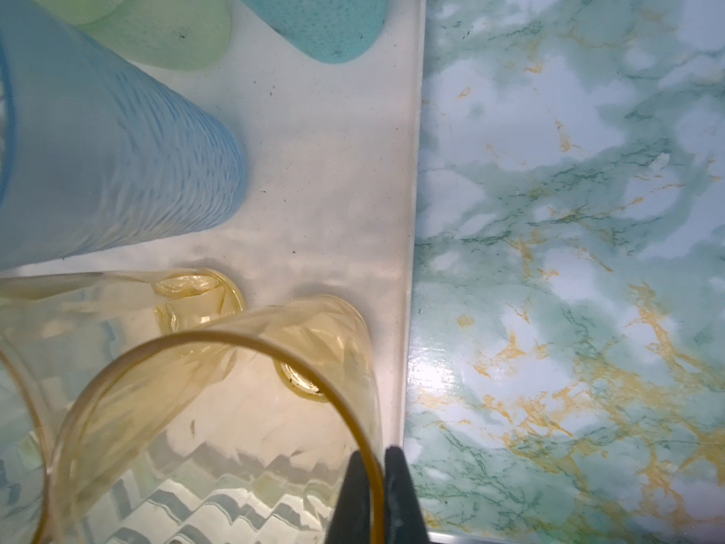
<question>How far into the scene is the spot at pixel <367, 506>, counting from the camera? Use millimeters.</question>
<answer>73 mm</answer>
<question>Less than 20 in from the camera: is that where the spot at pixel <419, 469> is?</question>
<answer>Yes</answer>
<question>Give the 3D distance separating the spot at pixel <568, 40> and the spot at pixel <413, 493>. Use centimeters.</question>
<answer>22.0 cm</answer>
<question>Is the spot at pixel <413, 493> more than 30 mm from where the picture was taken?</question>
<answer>Yes</answer>
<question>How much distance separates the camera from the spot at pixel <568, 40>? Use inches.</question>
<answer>7.5 in</answer>
